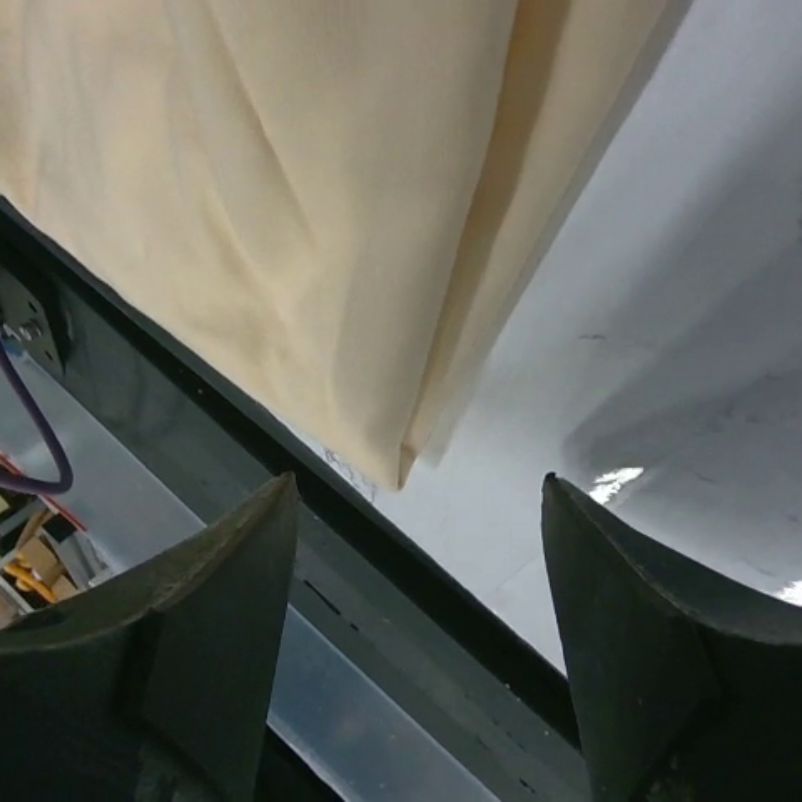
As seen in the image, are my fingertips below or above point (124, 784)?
above
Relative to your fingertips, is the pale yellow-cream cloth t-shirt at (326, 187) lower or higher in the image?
higher
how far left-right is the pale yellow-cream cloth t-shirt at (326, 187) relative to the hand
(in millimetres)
left: 14
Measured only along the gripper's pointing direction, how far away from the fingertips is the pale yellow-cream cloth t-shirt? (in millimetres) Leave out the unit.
16
